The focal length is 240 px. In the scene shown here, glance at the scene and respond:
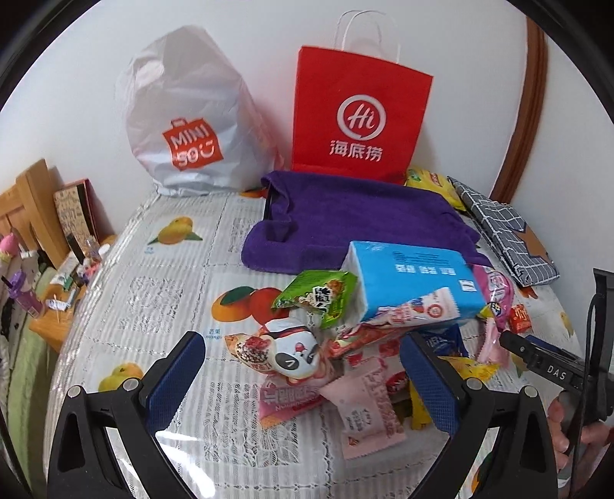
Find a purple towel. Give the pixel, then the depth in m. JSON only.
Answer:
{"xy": [357, 222], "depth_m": 0.363}

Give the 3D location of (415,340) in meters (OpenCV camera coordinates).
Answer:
(0.052, 0.034, 0.096)

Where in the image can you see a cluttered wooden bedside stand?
(50, 307)

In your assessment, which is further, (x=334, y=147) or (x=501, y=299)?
(x=334, y=147)

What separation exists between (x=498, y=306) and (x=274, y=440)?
28.4 cm

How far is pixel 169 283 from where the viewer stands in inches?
9.78

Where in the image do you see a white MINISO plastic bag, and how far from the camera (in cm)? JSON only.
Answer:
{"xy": [192, 126], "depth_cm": 28.4}

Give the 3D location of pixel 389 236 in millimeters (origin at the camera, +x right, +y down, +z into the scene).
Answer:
(134, -46, 345)

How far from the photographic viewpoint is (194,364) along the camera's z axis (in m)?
0.091

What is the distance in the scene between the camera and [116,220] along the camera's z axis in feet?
1.769

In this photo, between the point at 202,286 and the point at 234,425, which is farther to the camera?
the point at 202,286

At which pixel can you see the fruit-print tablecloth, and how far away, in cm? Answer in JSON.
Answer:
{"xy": [161, 307], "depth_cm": 22.5}

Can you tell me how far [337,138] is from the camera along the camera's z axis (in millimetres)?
362

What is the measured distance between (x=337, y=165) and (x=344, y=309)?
0.970 ft

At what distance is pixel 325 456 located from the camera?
0.461ft

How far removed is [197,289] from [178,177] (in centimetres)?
23.0

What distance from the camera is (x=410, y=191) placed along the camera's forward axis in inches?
16.52

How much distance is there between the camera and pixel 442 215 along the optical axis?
14.81 inches

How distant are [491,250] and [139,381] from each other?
552 mm

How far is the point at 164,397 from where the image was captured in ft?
0.212

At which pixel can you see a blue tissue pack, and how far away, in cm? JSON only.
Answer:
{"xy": [414, 276], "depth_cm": 21.1}

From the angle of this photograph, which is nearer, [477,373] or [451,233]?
[477,373]

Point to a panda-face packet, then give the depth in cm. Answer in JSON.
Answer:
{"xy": [291, 351], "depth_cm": 14.8}
